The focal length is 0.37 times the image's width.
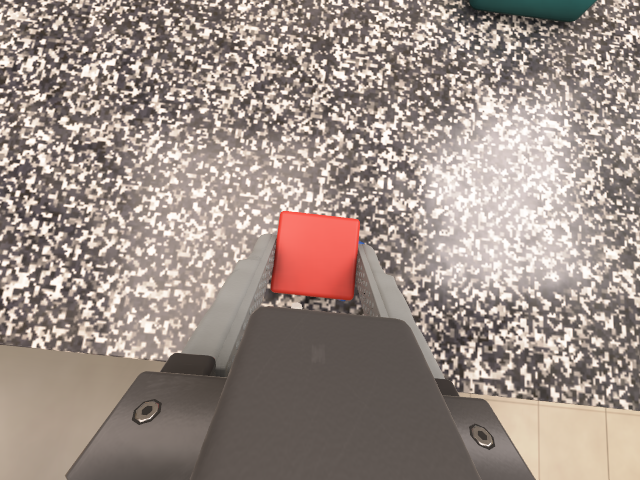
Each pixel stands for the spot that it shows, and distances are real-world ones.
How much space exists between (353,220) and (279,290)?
0.061 m

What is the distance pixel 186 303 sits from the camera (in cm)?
24.2

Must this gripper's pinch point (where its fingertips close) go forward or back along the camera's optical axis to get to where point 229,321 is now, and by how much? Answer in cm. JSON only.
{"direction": "back", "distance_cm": 8.1}

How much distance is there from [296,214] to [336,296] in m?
0.054

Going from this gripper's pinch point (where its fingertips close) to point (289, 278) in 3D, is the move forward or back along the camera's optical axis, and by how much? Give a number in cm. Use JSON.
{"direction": "back", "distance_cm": 1.9}

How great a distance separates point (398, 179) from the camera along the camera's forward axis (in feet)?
0.874

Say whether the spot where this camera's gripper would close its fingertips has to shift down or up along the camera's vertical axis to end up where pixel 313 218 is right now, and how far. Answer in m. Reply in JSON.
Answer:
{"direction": "up", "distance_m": 0.020}

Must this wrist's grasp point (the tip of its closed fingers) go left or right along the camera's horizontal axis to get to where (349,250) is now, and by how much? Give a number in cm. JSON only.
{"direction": "right", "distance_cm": 2.0}

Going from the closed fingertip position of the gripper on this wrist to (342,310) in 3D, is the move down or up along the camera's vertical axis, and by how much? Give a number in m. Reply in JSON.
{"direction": "down", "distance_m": 0.061}

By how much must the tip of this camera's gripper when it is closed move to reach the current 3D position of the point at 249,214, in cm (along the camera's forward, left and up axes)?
(8.7, 6.8, 3.2)

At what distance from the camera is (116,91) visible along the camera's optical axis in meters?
0.269

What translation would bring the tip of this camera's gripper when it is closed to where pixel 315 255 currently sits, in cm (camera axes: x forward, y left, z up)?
(-1.6, 0.0, -0.2)

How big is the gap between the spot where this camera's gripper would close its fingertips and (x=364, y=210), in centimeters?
11.0

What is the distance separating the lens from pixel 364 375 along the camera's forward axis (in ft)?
0.123

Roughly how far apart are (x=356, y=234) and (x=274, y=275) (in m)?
0.055

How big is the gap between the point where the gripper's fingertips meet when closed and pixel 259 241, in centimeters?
3.8

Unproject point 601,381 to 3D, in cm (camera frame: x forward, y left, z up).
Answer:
(24.5, -26.9, -13.5)

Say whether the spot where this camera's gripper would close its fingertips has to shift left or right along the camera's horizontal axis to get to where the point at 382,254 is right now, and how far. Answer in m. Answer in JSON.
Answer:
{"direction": "right", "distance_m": 0.065}

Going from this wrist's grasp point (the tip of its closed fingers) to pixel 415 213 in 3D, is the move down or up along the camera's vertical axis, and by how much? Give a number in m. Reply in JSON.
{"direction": "up", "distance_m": 0.034}

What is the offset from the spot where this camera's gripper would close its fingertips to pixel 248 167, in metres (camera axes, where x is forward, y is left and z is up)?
(0.094, 0.071, 0.081)
